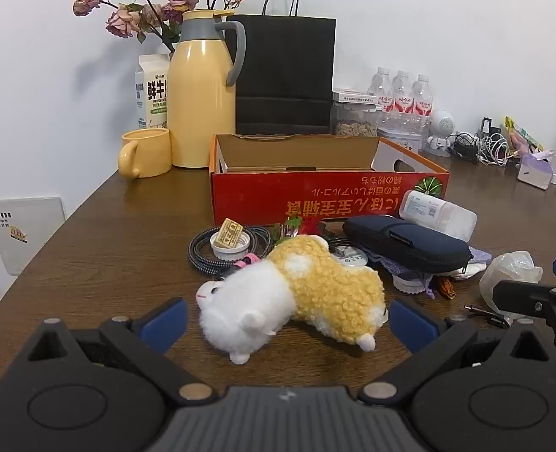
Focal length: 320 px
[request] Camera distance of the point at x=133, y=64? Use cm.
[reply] 70.5 centimetres
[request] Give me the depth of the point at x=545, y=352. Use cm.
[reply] 5.9 centimetres
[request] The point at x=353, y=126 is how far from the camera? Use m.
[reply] 0.711 metres
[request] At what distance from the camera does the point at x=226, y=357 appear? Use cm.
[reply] 21.3 centimetres
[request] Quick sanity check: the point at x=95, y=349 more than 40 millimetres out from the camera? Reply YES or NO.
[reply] YES
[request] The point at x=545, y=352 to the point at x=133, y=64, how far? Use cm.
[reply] 92.5 centimetres
